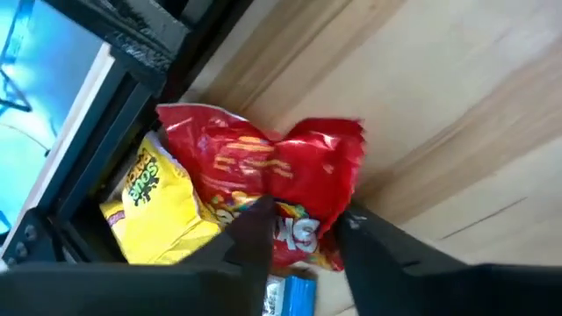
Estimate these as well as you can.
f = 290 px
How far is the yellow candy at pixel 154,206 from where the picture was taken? 0.112 m
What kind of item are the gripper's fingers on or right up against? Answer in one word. Bag
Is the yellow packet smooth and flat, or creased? Creased
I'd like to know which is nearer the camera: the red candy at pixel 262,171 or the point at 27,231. the red candy at pixel 262,171
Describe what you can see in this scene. A shiny red candy bag and a yellow candy packet lie next to each other on a light wooden surface, beside a black frame. A small blue and white item is partly visible near the dark gripper fingers at the bottom. A bright blue area shows in the upper left corner.
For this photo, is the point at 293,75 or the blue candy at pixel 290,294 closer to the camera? the point at 293,75
